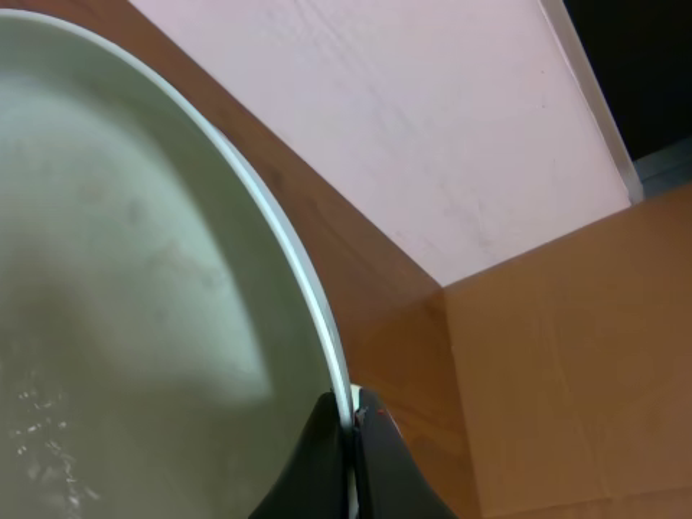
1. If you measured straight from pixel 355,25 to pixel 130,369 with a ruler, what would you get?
53.0 cm
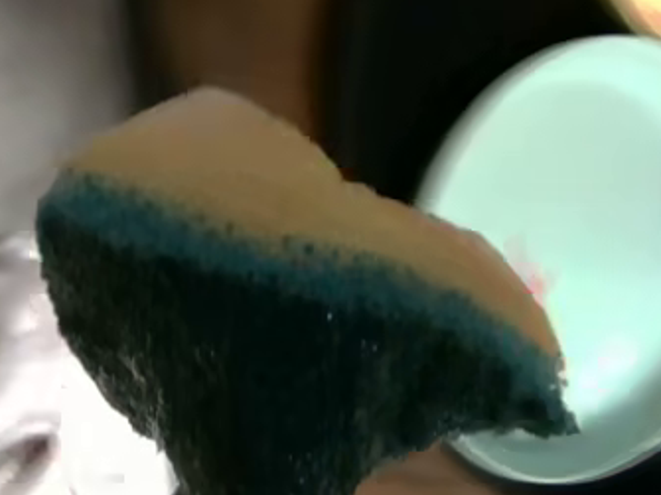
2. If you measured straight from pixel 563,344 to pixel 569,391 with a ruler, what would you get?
2.5 cm
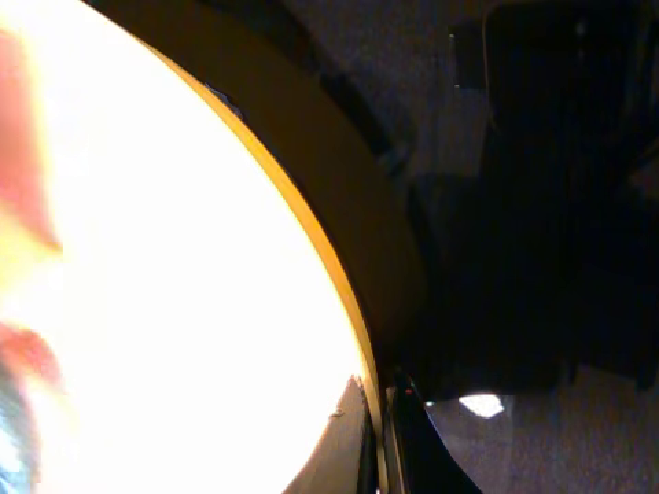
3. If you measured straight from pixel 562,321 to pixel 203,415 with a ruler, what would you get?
9.5 cm
